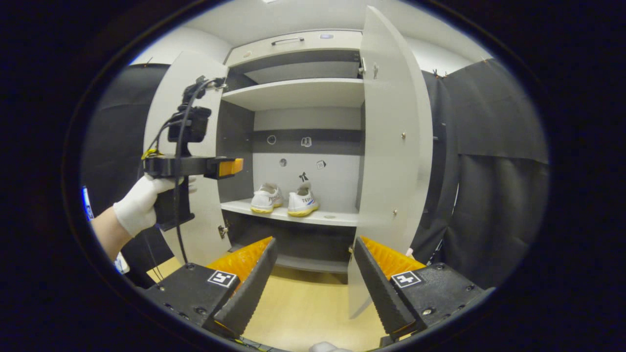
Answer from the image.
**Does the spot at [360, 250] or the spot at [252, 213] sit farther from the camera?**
the spot at [252, 213]

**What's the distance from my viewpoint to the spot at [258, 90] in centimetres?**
approx. 34.9 cm

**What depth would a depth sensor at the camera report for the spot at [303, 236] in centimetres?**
approx. 58.0 cm

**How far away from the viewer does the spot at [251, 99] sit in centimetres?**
approx. 41.5 cm

